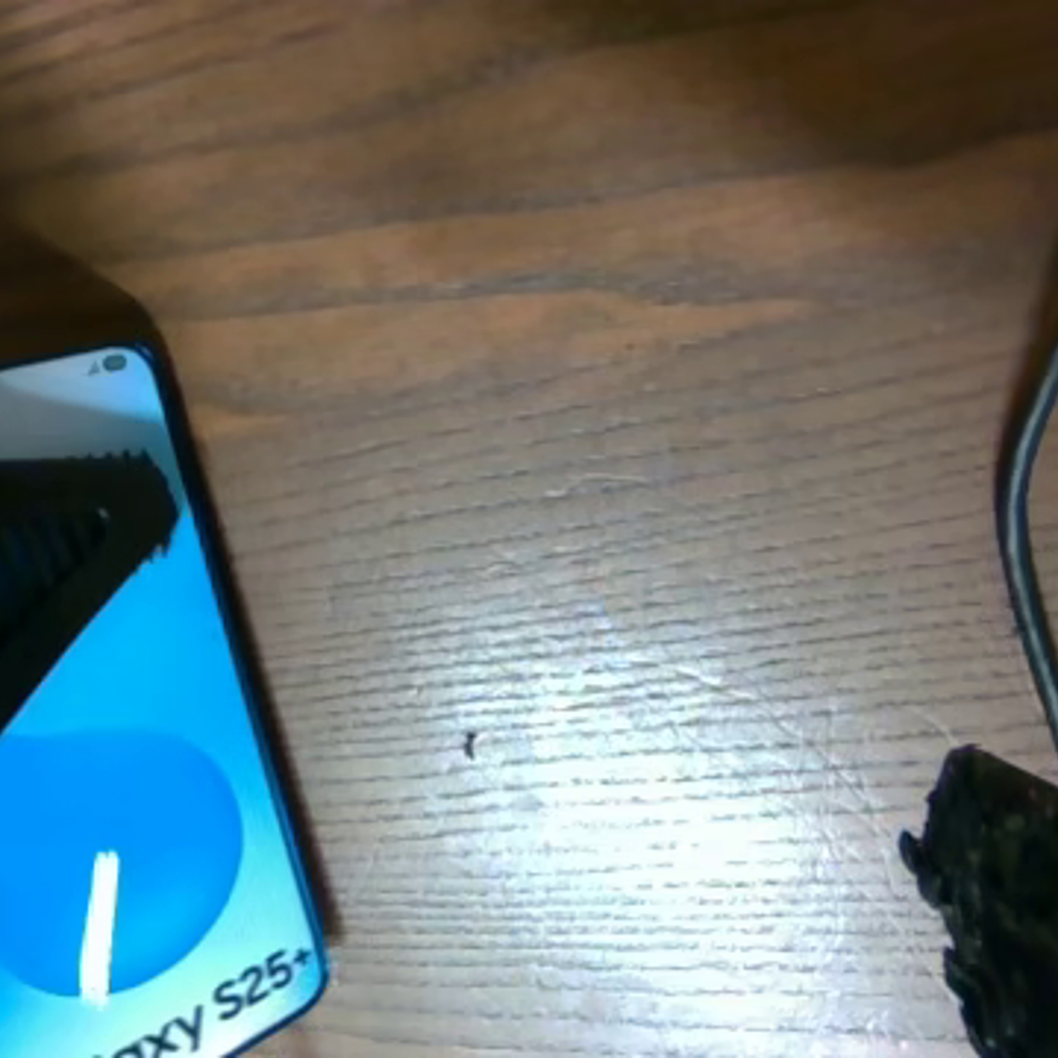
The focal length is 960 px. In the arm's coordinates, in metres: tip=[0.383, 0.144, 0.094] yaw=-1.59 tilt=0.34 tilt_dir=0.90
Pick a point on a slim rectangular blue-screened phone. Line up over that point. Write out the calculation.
Slim rectangular blue-screened phone: at (192, 833)
Where the gripper would land: (549, 595)
Error right in the image ≈ -0.065 m
Error up in the image ≈ -0.047 m
Image right, in the arm's axes = (cos(yaw), sin(yaw)) = (cos(-1.59), sin(-1.59)) = (-0.019, -1.000)
Image up, in the arm's axes = (-sin(yaw), cos(yaw)) = (1.000, -0.019)
Move = error right × image right + error up × image up = -0.065 × (-0.019, -1.000) + (-0.047) × (1.000, -0.019) = (-0.046, 0.066) m
Target = tip + move = (0.383, 0.144) + (-0.046, 0.066) = (0.337, 0.210) m
Distance to move = √((-0.046)² + 0.066²) = 0.080 m
Already lined up (within 0.02 m)? 0.080 ≥ 0.02, so no
